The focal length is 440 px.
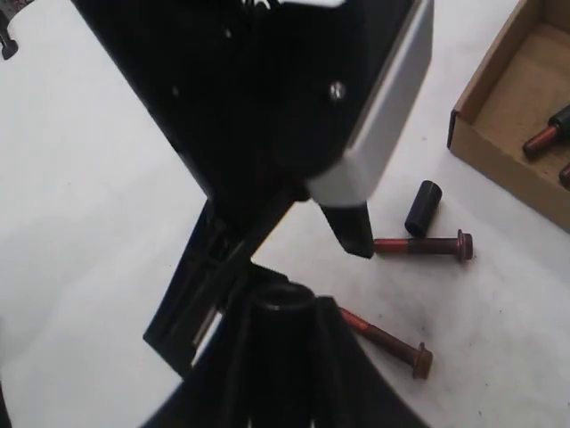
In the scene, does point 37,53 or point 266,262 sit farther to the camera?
point 37,53

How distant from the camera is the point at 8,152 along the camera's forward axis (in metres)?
0.440

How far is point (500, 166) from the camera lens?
0.968 ft

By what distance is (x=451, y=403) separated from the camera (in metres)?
0.258

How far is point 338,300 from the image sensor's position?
30.0 cm

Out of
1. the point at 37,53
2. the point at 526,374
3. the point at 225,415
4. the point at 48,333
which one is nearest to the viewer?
the point at 225,415

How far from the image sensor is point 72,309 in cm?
35.3

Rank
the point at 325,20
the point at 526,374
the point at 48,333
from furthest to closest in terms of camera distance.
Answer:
the point at 48,333, the point at 526,374, the point at 325,20

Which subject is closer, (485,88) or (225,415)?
(225,415)

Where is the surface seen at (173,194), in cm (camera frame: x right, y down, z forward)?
(-10.1, 0.1, 37.4)

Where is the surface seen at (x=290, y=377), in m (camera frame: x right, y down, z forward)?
(0.000, 0.042, 0.101)

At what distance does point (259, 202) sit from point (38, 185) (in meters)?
0.348

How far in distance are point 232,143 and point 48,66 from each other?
17.11 inches

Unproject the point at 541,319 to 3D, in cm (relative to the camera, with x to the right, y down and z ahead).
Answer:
(14.9, 7.5, 26.5)

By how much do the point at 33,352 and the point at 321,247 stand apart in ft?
0.785

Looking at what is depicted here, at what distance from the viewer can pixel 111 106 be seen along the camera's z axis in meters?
0.430

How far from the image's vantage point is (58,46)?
1.596 ft

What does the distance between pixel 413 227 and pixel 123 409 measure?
238mm

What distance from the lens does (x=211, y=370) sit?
0.086 meters

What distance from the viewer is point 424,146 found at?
33.3 centimetres

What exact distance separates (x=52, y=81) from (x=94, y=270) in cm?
22.5

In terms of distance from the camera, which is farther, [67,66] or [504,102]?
[67,66]

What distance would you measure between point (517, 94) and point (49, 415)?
1.388 feet
